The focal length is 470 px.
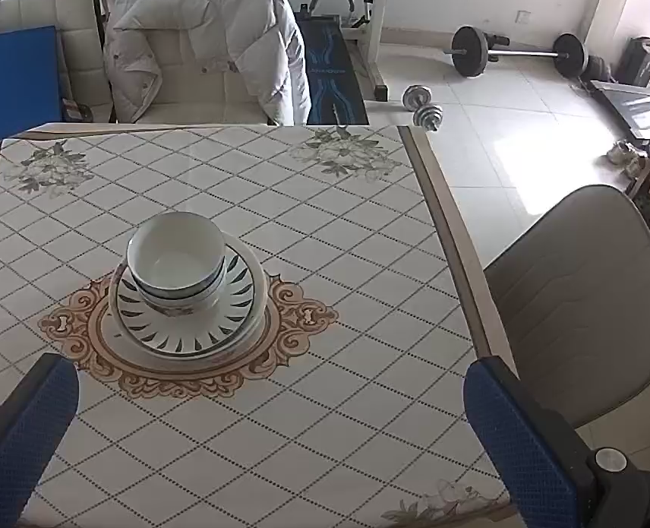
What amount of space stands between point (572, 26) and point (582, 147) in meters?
1.038

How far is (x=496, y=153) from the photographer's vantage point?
202.2cm

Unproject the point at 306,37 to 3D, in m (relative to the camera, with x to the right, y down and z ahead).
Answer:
(-0.070, -1.080, 2.054)

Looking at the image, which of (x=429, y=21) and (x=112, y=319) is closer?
(x=112, y=319)

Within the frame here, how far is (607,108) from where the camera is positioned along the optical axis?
2415mm

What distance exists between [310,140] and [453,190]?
1143mm

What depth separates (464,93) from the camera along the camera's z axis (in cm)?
229.8

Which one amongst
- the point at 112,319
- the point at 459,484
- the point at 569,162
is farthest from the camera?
the point at 569,162

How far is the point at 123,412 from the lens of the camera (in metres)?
0.515

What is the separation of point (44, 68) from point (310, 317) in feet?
3.603

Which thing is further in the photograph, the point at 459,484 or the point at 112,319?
the point at 112,319

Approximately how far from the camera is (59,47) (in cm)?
113.3

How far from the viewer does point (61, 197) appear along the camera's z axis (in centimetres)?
69.6

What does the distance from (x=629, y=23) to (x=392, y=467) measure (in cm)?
329.0

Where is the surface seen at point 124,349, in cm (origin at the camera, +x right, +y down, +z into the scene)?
(-25.7, 11.6, 56.3)

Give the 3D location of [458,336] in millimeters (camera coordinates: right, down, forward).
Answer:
(187, 103, 630)

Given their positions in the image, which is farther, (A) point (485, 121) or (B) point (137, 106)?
(A) point (485, 121)

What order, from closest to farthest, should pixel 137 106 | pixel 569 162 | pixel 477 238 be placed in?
pixel 137 106 → pixel 477 238 → pixel 569 162

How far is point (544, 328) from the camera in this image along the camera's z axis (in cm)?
79.6

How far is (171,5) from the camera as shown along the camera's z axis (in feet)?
3.537

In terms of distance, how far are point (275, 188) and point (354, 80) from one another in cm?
137.8

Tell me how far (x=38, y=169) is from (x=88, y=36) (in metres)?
0.676

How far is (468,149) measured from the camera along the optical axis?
2.005 m
